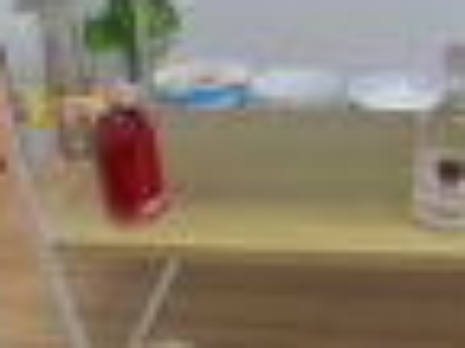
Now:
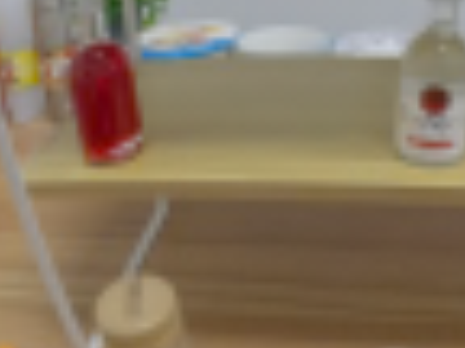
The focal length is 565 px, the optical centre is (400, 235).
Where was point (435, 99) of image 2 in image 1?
[450, 171]
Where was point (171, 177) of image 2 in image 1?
[194, 241]
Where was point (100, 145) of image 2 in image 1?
[123, 206]
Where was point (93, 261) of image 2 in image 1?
[112, 305]
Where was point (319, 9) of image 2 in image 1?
[329, 41]
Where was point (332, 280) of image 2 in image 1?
[346, 328]
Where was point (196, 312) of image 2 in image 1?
out of view
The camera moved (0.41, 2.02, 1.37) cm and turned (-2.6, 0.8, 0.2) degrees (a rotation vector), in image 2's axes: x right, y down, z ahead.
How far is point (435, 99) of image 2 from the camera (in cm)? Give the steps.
In image 1: (450, 171)
Lens distortion: small
With the camera's turn undone = (450, 171) rotated by (2.6, -0.8, -0.2) degrees = (442, 145)
Shift in y = 145 - 99 = 46 px
Pixels from centre = 145 - 235 = -90 px
Depth = (focal length · move down - pixels from centre · move ahead) / shift = (565 · 2.02 - (-90) · 1.37) / 46 = (1141.3 - (-123.3)) / 46 = 1264.6 / 46 = 27.5 cm
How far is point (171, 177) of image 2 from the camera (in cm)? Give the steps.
In image 1: (194, 241)
Lens distortion: too large to triangulate
Depth ≈ 28.2 cm
